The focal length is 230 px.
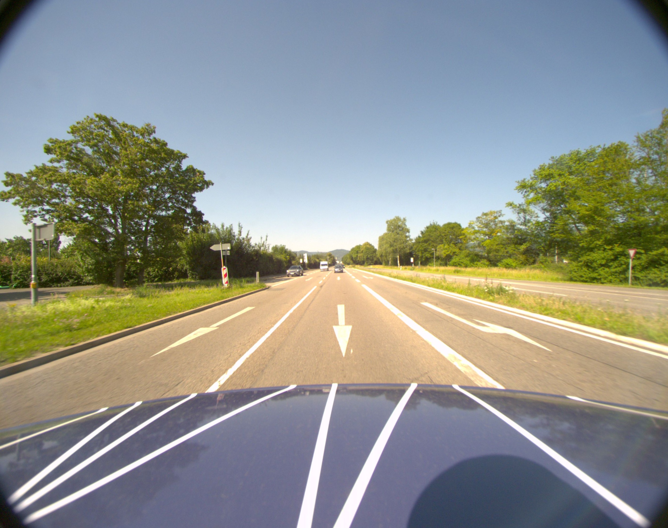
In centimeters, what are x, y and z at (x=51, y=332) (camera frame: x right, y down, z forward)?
(-640, 148, 528)

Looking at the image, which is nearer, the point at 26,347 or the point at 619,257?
the point at 26,347

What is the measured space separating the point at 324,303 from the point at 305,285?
10.0 m

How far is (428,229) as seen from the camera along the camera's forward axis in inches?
2992

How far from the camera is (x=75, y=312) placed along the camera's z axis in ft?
23.5

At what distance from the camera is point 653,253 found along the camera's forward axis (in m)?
16.3

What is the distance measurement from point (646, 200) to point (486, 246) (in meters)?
31.7

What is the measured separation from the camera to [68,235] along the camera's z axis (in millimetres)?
13442

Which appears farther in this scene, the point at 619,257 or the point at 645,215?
the point at 619,257

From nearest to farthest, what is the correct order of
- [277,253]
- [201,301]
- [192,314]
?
[192,314]
[201,301]
[277,253]

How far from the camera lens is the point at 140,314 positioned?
759 centimetres

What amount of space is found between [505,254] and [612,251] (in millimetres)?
25460

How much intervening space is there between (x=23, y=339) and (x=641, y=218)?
3116 cm

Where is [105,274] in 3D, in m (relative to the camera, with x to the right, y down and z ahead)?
(-16.51, 0.60, 16.85)

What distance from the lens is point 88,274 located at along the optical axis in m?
16.6

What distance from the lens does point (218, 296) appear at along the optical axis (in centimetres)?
1215

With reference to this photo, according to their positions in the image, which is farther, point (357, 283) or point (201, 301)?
point (357, 283)

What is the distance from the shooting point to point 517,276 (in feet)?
87.7

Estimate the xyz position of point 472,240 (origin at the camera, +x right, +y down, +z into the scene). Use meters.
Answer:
(31.03, -5.97, 53.09)

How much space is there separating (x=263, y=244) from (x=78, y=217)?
2001 cm

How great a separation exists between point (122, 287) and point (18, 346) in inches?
626

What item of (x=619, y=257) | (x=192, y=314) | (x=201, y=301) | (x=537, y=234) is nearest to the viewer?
(x=192, y=314)

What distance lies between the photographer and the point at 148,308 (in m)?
8.98
